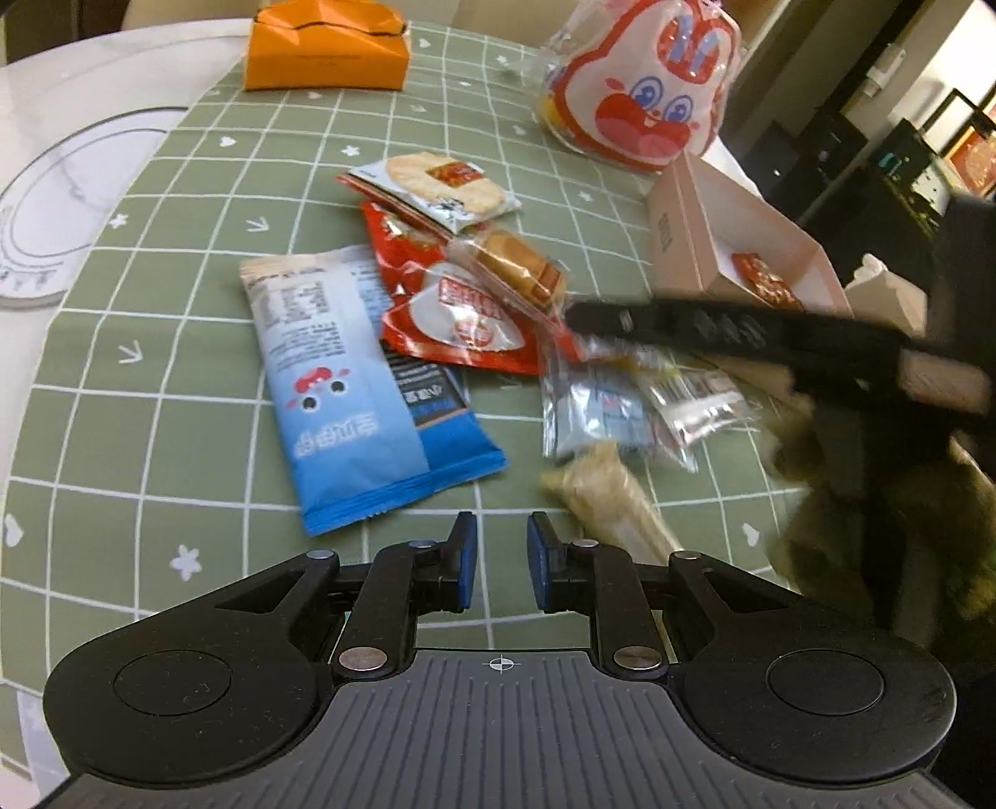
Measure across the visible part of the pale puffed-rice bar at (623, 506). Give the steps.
True size ≈ 3.5 cm
Edges: (585, 532), (645, 492)
Apparent size = √((645 - 585)² + (532 - 492)²) = 72 px
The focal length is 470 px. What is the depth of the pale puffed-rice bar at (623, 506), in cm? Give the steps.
Distance from the camera = focal length × true size / apparent size = 470 × 3.5 / 72 = 22.8 cm
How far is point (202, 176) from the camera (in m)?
0.243
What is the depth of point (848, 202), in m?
1.643
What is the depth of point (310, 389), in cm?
18.8
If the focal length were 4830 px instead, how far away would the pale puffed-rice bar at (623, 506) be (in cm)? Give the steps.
Distance from the camera = focal length × true size / apparent size = 4830 × 3.5 / 72 = 234.8 cm
